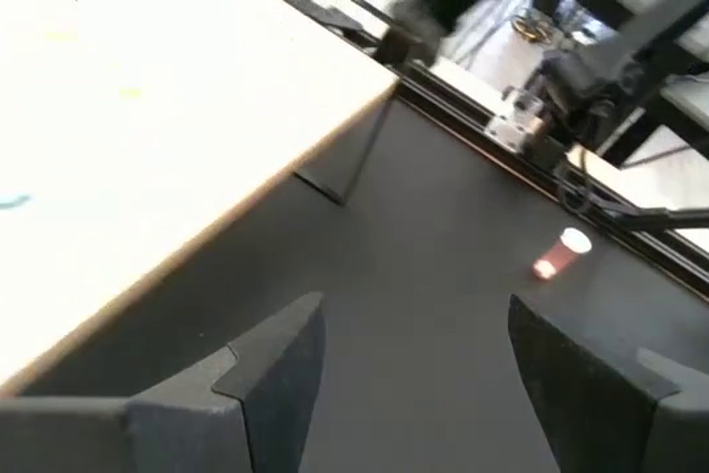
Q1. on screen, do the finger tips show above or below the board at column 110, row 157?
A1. below

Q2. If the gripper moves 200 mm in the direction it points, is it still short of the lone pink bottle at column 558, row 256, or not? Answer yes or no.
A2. yes

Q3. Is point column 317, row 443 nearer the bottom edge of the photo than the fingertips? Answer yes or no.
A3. yes

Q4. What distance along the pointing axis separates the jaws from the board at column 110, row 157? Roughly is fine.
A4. 10 cm

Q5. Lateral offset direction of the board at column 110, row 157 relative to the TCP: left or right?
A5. left

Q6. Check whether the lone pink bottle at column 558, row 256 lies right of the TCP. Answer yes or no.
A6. yes

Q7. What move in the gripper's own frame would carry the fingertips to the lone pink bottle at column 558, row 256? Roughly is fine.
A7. 18 cm right, then 11 cm down, then 32 cm forward

